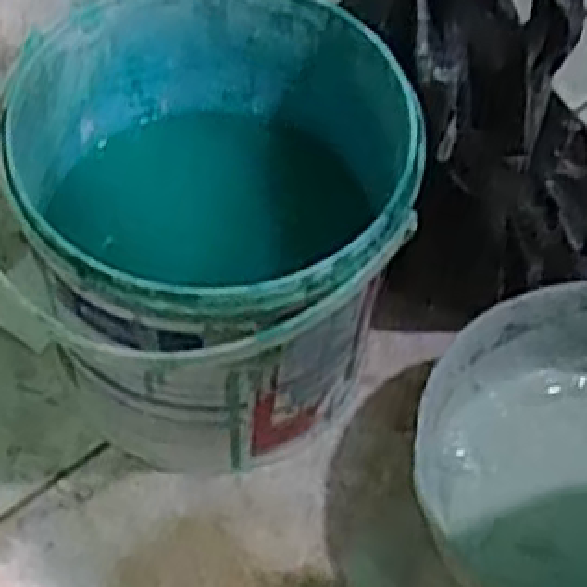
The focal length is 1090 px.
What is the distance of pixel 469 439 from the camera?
1.916 feet

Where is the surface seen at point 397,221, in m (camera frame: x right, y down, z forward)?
(0.042, -0.029, 0.455)

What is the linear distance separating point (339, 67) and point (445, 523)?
0.791ft

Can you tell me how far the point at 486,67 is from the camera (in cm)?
53.9

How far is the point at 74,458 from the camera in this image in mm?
581

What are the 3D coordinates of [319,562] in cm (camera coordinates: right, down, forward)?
(1.3, 14.1, 56.6)

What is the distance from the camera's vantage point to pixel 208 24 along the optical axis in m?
0.550

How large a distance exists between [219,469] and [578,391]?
20.2cm

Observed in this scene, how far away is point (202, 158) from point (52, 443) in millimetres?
180

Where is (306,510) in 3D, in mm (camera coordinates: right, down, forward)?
(6, 116, 578)

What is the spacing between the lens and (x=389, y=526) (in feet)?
1.911

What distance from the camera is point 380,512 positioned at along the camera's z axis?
0.586 m

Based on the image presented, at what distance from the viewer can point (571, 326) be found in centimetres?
58.7

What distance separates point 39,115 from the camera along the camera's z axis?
51.9cm

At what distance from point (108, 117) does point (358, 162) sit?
0.442 feet

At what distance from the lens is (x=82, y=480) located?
0.575 m

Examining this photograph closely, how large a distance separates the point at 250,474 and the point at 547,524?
157 millimetres
